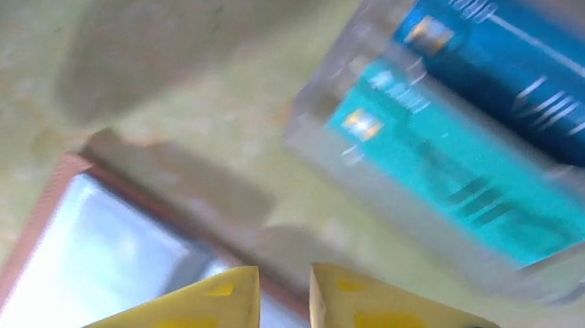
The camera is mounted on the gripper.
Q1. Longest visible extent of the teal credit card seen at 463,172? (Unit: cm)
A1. 8.6 centimetres

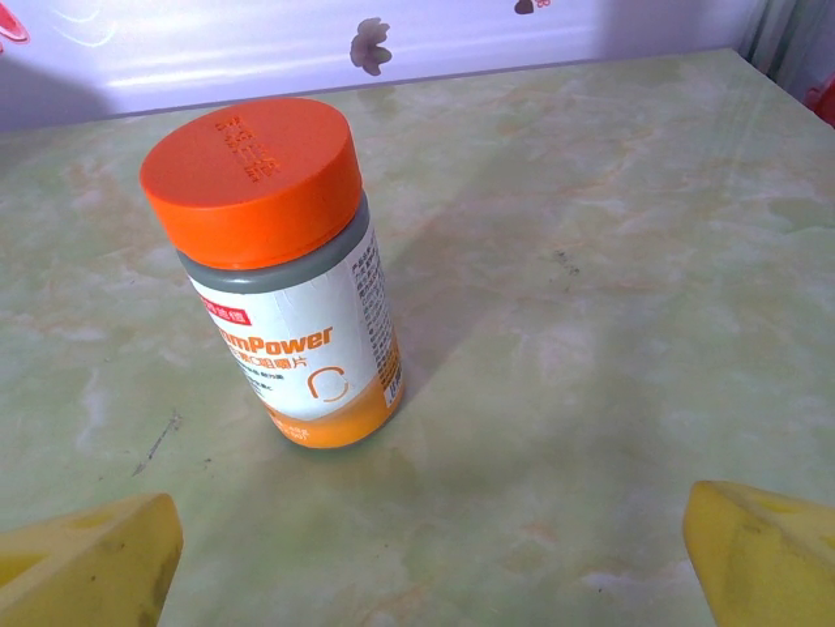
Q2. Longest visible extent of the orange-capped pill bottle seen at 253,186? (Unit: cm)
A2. 11.2 centimetres

